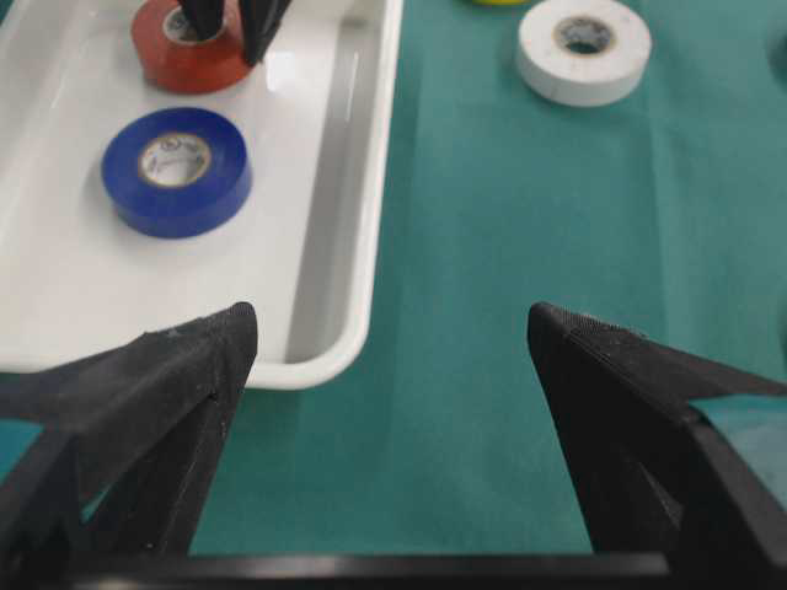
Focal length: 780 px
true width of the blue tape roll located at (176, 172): 2.9 inches
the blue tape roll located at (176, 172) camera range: 16.5 inches
